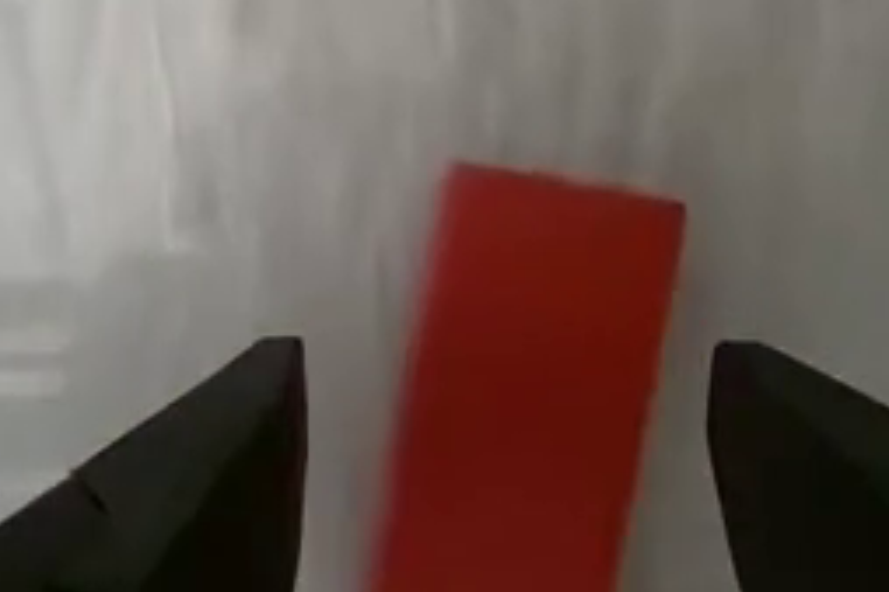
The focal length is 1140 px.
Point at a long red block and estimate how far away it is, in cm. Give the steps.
Location: (530, 373)
Edge pixels: (394, 490), (620, 533)
Span in the image = √((620 − 394)² + (533 − 490)²) = 230 px
Actual span ≈ 2.3 cm
Distance = focal length × actual span / span in the image = 1140 × 2.3 / 230 = 11.4 cm
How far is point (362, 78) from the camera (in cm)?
13.0
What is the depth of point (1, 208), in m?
0.128
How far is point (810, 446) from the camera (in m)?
0.082
